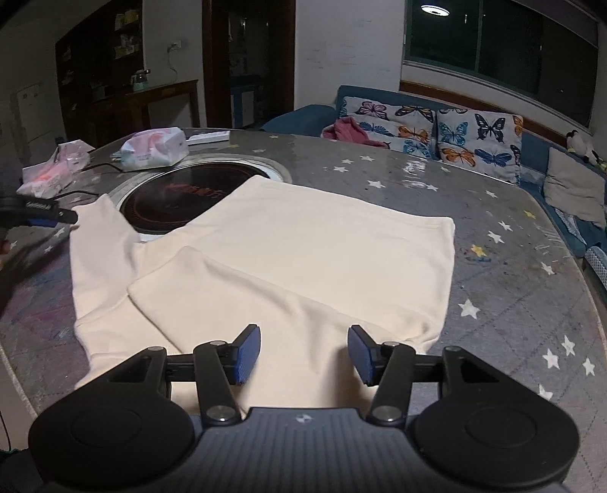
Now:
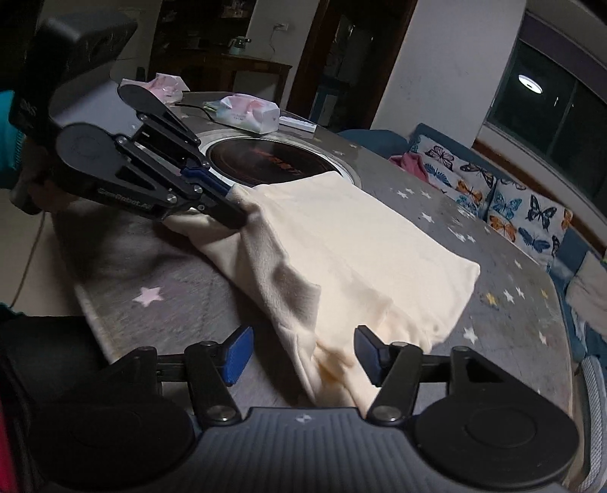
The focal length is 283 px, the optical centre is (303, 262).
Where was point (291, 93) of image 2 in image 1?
[206, 106]
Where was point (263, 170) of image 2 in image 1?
[180, 207]
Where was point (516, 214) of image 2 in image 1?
[466, 138]
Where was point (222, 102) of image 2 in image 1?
[123, 149]
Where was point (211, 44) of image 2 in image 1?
[115, 89]
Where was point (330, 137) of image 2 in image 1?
[247, 137]
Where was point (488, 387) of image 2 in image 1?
on the gripper
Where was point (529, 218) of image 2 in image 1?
[481, 137]
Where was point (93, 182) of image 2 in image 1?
moved
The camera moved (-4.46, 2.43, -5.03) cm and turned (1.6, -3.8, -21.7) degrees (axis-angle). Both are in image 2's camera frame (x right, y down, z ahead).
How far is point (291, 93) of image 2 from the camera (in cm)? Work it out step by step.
In image 1: (206, 106)
Lens distortion: too large to triangulate
Depth ≈ 223.6 cm
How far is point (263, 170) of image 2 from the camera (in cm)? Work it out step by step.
In image 1: (180, 207)
Lens distortion: too large to triangulate
Depth ≈ 41.0 cm
